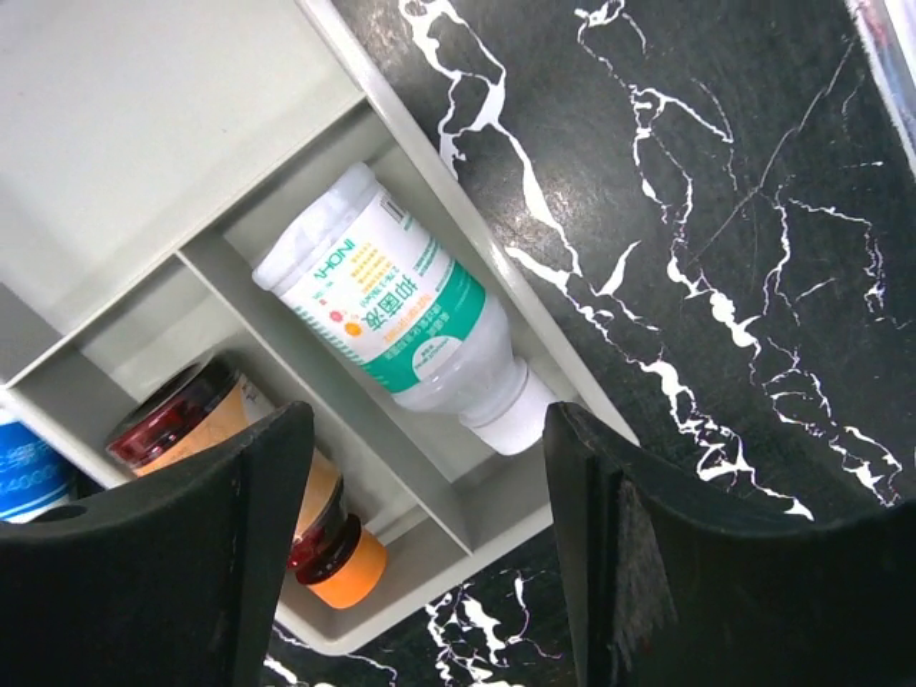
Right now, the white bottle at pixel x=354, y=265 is forty-three millimetres from the gripper tips.
